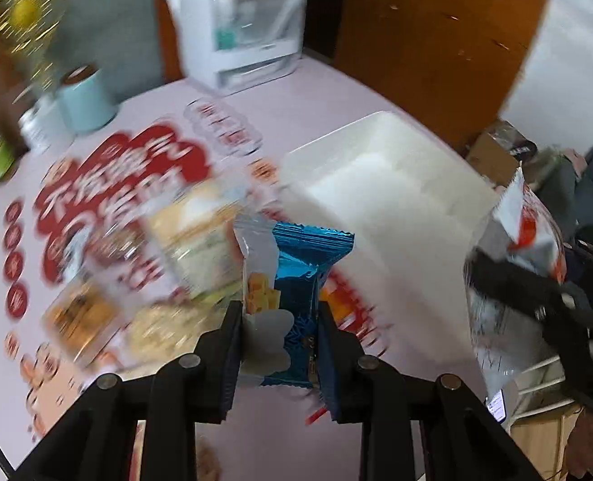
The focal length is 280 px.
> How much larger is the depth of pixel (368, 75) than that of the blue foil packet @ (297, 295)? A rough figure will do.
About 175 cm.
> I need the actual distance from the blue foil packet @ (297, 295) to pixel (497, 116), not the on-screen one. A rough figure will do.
Around 190 cm, point to point.
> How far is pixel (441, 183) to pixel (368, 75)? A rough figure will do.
Just about 191 cm.
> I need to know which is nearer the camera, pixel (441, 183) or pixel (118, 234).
Closer: pixel (118, 234)
